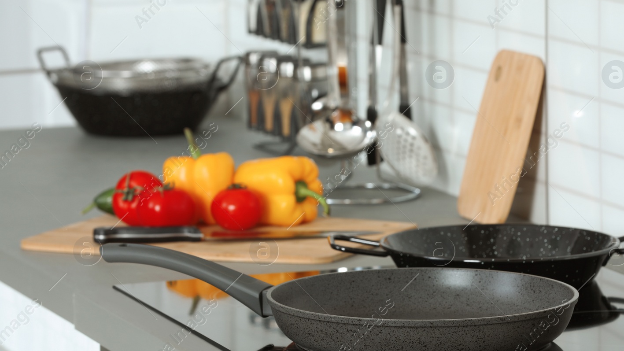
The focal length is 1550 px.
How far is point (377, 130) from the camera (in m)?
1.93
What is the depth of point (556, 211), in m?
1.74
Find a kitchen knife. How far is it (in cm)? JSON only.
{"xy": [209, 234], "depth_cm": 170.1}
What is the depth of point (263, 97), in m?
2.21
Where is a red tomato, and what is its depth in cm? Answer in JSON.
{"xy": [166, 208], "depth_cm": 171.3}
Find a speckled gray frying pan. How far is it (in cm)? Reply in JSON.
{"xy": [390, 306], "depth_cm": 138.9}
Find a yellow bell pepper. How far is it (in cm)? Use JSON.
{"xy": [284, 188], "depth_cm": 176.7}
